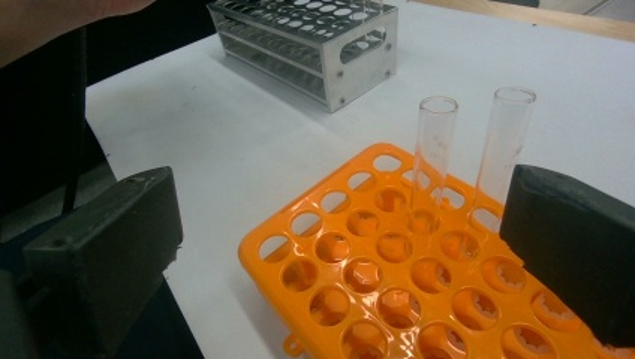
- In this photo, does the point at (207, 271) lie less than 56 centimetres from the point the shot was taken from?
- yep
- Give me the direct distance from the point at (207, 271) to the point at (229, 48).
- around 34.8 centimetres
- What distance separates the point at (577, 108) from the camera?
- around 28.7 centimetres
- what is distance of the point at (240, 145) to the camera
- around 32.7 centimetres
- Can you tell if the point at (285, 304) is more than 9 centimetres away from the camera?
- yep
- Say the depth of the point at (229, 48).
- around 46.5 centimetres
